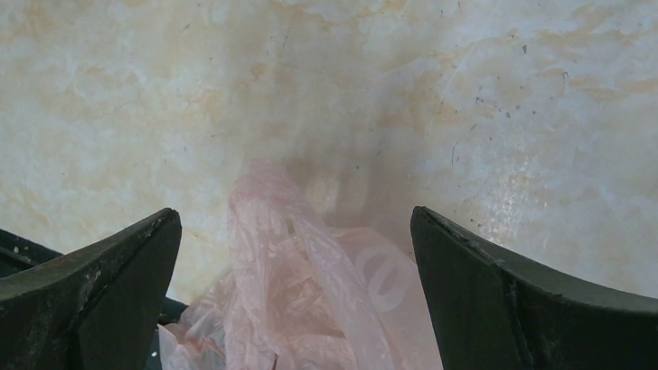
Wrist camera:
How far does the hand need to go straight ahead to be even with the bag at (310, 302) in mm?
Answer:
26
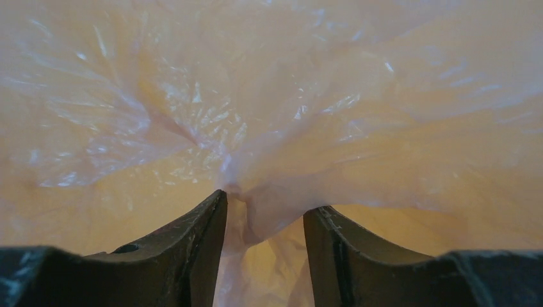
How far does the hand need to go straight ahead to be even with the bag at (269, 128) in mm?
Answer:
27
